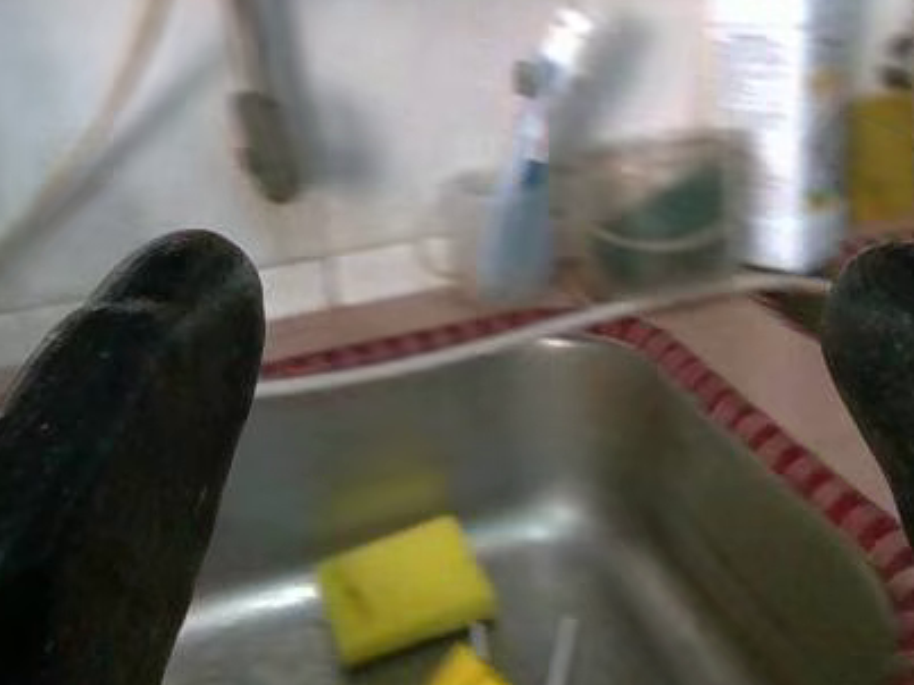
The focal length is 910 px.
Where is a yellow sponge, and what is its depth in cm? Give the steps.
Pixel: (409, 588)
Edge pixels: (326, 615), (477, 565)
Apparent span = sqrt((477 - 326)^2 + (615 - 565)^2) = 159 px
Actual span ≈ 9.2 cm
Distance = focal length * actual span / apparent span = 910 * 9.2 / 159 = 52.7 cm
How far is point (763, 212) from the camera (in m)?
0.590
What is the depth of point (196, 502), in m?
0.084
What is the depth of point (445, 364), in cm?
54.9
